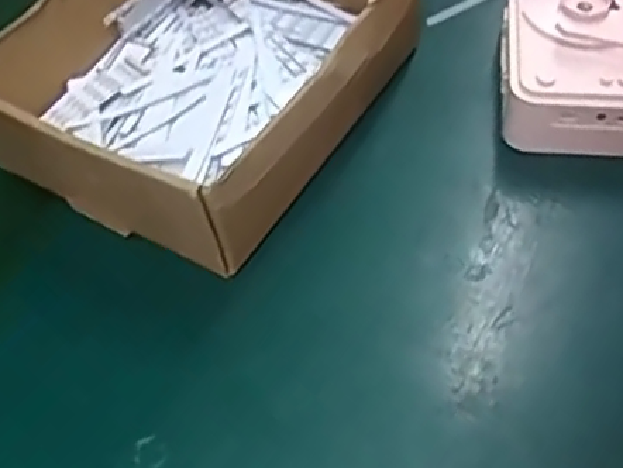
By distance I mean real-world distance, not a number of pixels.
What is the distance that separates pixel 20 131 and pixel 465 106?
245 mm

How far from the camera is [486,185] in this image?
0.435 metres

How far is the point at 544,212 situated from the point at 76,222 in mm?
253

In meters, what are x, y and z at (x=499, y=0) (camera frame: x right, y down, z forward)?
(0.113, -0.140, 0.468)

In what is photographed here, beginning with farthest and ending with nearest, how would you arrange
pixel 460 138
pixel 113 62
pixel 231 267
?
pixel 113 62
pixel 460 138
pixel 231 267

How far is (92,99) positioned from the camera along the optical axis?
1.577 ft

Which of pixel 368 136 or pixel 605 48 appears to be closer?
pixel 605 48

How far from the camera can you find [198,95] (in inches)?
18.17

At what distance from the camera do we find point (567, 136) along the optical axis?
1.398 ft

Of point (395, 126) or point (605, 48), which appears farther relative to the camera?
point (395, 126)

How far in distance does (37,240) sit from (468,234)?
23.2cm

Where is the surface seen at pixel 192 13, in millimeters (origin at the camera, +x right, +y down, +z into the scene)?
(-78, -146, 532)

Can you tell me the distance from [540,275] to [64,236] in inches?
9.94

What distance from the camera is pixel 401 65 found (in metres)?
0.503

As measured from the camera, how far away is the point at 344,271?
0.417m

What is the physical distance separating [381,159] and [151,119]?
13.3 centimetres

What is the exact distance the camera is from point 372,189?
0.450 meters

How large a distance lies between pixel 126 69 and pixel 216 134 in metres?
0.091

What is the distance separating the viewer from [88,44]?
49.2 cm

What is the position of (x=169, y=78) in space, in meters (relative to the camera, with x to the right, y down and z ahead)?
(-0.084, -0.093, 0.478)

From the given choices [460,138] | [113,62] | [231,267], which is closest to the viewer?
[231,267]

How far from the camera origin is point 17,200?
1.488 feet

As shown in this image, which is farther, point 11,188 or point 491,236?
point 11,188
